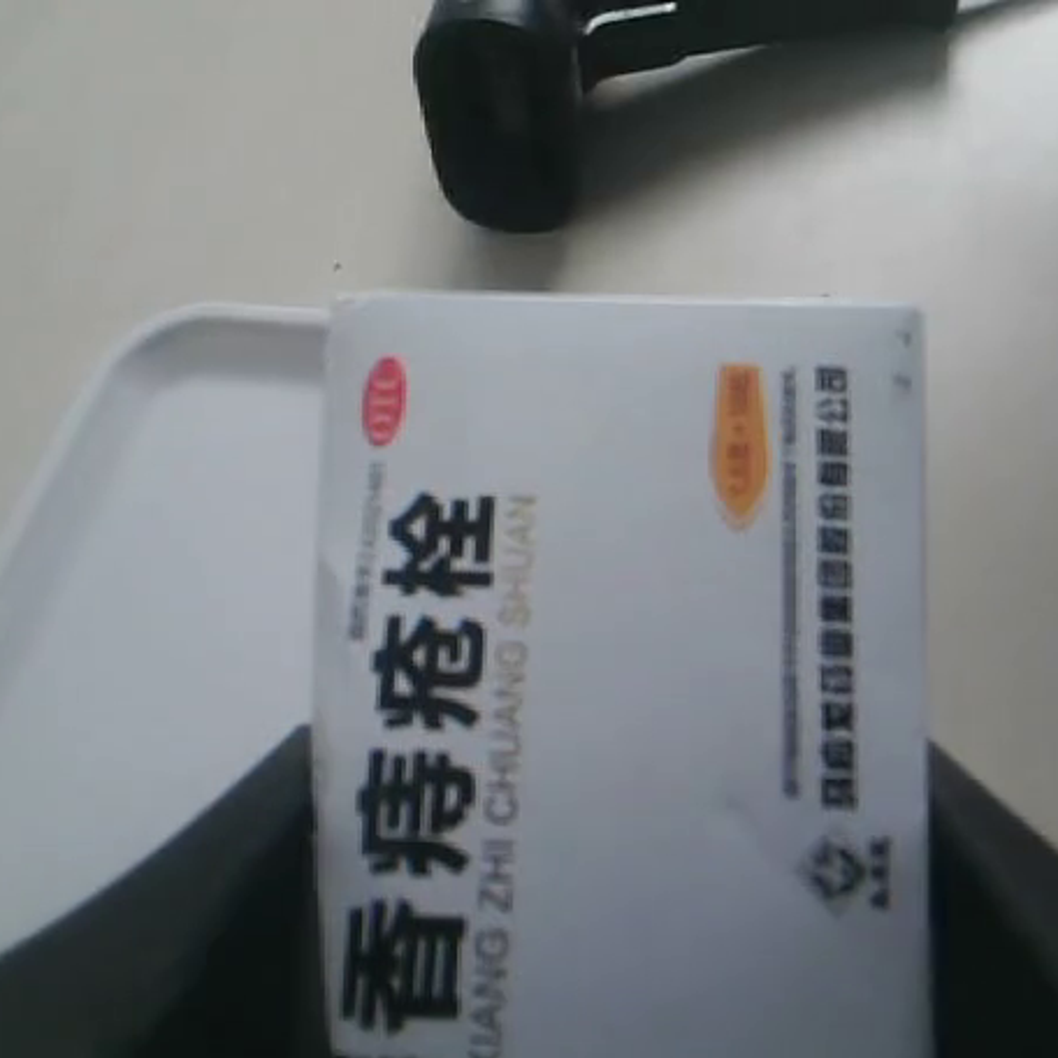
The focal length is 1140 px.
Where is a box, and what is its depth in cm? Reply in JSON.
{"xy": [622, 581], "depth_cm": 9.4}
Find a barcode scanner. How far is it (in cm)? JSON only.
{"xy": [504, 68], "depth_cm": 29.5}
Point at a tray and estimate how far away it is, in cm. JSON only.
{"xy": [121, 667], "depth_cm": 28.6}
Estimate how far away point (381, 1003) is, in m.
0.069
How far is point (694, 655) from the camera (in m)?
0.093
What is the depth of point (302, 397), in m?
0.320
